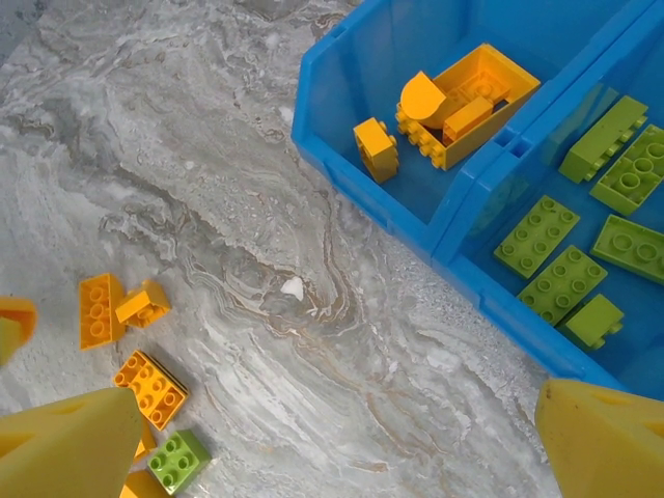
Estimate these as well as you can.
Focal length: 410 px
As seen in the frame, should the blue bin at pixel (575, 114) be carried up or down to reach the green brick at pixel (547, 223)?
down

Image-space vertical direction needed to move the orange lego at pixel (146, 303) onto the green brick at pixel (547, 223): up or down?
up

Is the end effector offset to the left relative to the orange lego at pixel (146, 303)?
no

